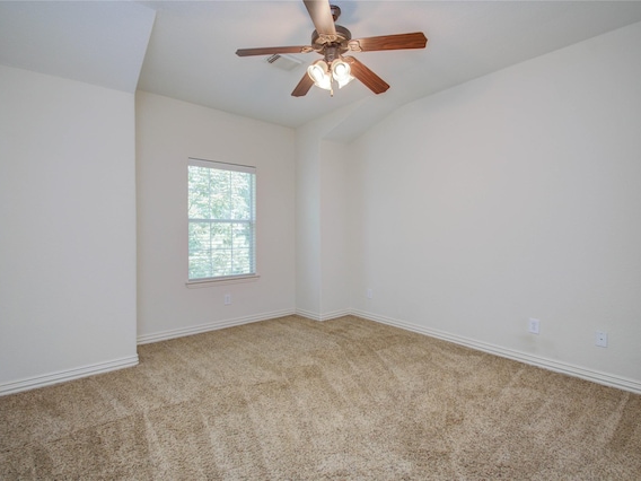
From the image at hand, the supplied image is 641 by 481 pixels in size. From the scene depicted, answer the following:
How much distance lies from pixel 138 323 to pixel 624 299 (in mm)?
4121

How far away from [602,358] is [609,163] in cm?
143

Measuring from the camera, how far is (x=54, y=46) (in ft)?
7.73

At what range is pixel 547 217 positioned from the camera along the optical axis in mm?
2857

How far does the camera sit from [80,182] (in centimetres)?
269

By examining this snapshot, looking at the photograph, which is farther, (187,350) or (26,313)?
(187,350)

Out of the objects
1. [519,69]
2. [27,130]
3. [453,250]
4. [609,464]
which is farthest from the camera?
[453,250]

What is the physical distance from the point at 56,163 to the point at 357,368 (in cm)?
282

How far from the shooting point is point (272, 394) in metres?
2.41

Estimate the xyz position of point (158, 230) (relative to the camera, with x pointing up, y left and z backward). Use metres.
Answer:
(0.10, 1.70, -3.63)

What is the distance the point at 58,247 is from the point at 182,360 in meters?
1.34

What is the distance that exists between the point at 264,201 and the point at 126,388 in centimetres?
260

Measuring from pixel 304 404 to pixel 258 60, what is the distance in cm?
270

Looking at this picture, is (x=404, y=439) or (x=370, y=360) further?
(x=370, y=360)

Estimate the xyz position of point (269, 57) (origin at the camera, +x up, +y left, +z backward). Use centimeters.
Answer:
(152, 43, -289)

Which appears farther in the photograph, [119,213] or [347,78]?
[119,213]

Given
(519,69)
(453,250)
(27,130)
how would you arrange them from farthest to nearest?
(453,250) > (519,69) > (27,130)

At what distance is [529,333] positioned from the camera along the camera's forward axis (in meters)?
2.99

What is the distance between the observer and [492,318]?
10.6ft

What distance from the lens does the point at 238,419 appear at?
2.09 metres

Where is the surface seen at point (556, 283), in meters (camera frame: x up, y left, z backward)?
(-0.35, -1.89, -2.82)

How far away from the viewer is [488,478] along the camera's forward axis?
5.23 ft

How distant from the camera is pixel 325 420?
81.8 inches
